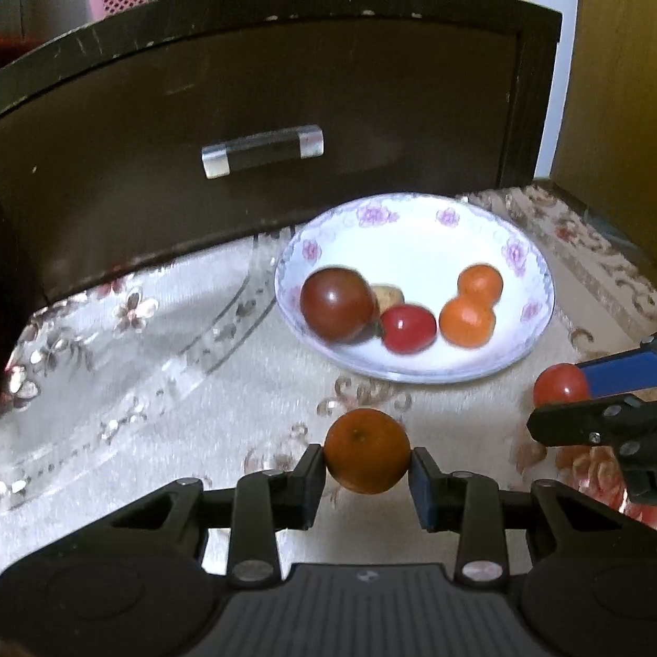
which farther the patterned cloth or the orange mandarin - The patterned cloth
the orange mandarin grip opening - 3.4 centimetres
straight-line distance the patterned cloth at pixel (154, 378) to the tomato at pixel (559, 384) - 23.4 centimetres
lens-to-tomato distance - 16.0 centimetres
